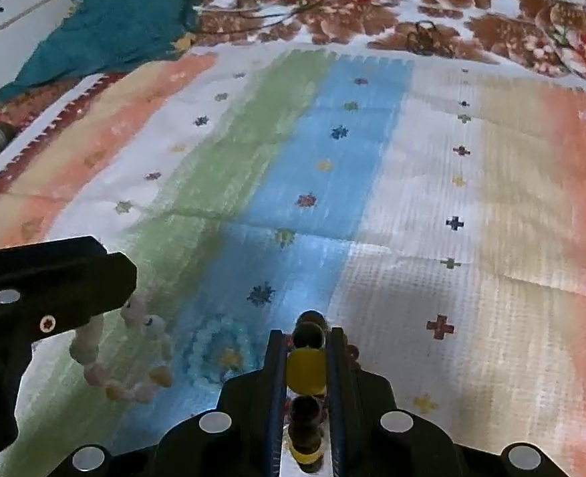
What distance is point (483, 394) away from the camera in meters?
0.240

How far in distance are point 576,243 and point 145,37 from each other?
81.9 centimetres

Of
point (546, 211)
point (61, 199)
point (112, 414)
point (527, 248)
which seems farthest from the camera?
point (61, 199)

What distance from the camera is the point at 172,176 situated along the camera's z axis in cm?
44.9

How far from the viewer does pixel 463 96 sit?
49.2 centimetres

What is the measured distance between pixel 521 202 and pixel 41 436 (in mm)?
468

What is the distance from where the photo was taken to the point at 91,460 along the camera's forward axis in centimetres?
6.3

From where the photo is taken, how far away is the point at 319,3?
76.0cm

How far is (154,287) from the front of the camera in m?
0.343

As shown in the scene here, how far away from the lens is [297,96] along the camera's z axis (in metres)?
0.535

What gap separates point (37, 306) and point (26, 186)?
526mm

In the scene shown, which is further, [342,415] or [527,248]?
[527,248]

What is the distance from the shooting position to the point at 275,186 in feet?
1.357

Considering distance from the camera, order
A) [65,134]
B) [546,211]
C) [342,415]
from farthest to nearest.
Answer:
[65,134] > [546,211] > [342,415]

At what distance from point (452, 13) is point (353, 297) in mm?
646

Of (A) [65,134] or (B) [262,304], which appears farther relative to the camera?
(A) [65,134]

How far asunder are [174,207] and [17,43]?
35.04 inches

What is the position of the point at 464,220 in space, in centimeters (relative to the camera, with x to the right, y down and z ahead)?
(15.3, -1.7, 34.5)

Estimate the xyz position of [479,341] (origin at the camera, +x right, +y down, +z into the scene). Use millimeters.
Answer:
(132, 73, 265)

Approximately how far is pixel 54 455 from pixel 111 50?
0.758 meters

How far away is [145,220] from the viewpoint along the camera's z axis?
40.1cm

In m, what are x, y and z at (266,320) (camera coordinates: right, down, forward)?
(-0.020, 0.062, 0.309)

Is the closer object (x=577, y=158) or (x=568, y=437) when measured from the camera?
(x=568, y=437)
